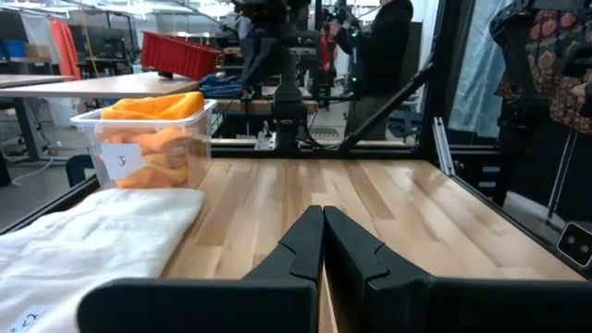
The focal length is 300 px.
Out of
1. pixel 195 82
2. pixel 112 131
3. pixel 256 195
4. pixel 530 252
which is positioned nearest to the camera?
pixel 530 252

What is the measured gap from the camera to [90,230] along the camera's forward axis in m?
0.361

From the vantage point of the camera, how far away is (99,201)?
0.464 meters

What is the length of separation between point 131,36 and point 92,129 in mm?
5137

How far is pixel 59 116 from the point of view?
3.840 metres

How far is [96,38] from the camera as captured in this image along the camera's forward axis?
4414 mm

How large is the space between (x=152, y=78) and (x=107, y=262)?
2.260m

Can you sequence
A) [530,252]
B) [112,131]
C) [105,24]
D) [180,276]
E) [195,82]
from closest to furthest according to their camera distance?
1. [180,276]
2. [530,252]
3. [112,131]
4. [195,82]
5. [105,24]

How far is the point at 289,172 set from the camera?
2.224 feet

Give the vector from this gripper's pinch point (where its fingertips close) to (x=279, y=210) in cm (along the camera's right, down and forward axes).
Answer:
(-4.1, 5.1, 40.2)

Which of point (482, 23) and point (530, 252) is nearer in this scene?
point (530, 252)

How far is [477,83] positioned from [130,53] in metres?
4.837

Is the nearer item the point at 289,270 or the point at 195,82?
the point at 289,270

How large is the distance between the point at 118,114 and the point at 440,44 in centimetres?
68.6

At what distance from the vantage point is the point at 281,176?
65.9 centimetres

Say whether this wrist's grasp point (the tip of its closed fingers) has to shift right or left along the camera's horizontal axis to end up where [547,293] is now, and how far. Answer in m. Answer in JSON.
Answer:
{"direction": "right", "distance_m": 0.020}

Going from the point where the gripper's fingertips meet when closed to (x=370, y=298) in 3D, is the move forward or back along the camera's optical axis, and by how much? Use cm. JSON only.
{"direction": "back", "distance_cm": 5.1}

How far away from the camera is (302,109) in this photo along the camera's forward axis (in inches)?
28.43

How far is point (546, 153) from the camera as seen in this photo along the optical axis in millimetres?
2191

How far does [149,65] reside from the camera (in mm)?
2050

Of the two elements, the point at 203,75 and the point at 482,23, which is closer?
the point at 203,75

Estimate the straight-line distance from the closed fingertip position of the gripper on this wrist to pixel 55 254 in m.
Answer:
0.341

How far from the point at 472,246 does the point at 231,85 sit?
1.828 m

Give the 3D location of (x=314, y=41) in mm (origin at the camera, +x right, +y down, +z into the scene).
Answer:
(24, -190, 444)

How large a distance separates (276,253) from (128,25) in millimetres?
5688

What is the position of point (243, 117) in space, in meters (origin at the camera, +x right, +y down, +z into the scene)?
(-0.348, -0.329, 1.925)

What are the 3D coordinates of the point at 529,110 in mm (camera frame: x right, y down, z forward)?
(567, -144, 726)
